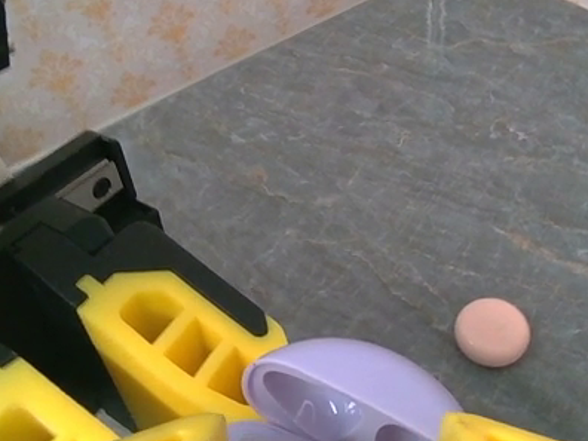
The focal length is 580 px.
Question: Which side of the open lid is the midpoint between the open lid and the pink round disc, left or right?
Answer: right

Question: If the pink round disc were pushed a little toward the right edge of the frame, would it get farther from the centre?
Answer: yes

